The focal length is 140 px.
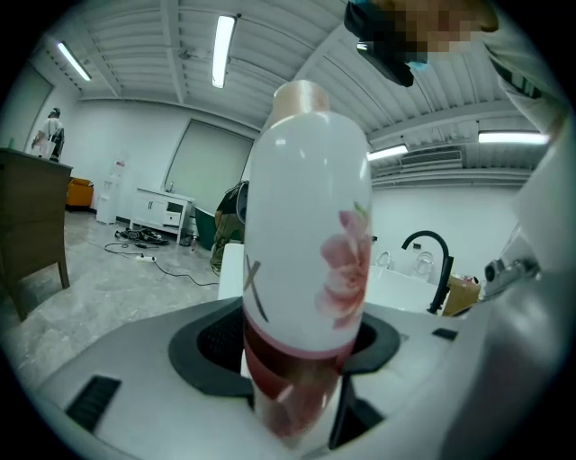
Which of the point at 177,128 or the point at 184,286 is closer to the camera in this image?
the point at 184,286

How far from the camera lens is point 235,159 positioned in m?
2.899

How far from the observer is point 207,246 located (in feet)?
7.520

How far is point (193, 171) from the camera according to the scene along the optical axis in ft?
8.325

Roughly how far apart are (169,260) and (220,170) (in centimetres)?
226.3

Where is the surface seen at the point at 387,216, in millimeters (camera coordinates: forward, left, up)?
(3197, -2706, 396)

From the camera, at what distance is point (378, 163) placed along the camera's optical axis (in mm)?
3020

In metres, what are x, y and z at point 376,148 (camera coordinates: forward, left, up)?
(2.476, -2.011, 1.858)

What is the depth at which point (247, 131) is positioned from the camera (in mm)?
2802

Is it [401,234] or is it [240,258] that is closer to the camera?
[240,258]

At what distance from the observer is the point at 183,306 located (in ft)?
2.572

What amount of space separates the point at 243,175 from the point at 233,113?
4.831 feet

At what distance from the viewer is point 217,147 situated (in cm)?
267.0

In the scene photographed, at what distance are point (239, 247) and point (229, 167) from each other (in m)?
2.952

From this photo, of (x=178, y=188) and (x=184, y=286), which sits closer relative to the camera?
(x=184, y=286)

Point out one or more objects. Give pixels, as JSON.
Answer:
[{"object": "close bottle", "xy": [310, 270]}]

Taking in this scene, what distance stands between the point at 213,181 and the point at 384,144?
152.35 inches

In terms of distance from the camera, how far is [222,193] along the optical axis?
9.507 feet
